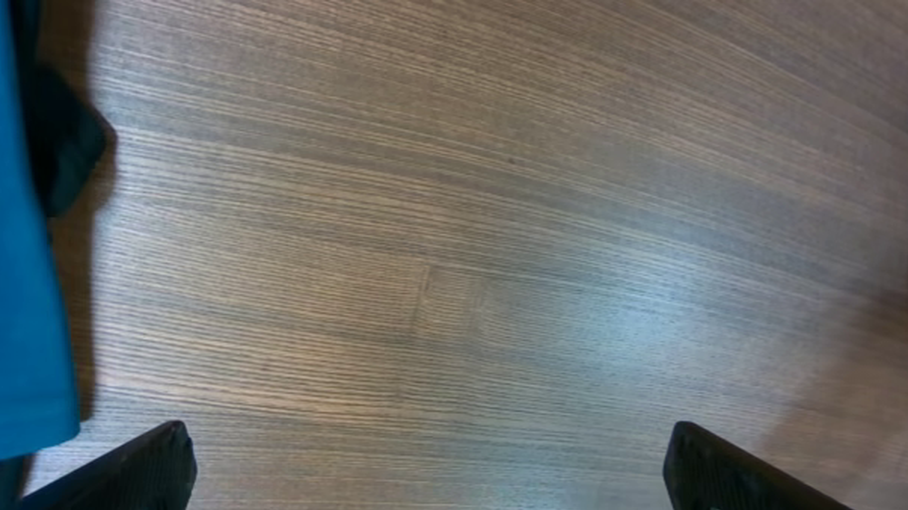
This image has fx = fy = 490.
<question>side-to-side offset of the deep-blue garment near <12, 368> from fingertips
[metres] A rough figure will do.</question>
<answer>0.19 to the left</answer>
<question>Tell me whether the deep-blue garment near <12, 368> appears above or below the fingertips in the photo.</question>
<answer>above</answer>
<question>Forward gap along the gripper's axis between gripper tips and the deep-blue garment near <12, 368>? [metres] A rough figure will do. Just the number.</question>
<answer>0.10</answer>
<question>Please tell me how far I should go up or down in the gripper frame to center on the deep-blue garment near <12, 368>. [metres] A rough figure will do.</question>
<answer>0.06 down</answer>
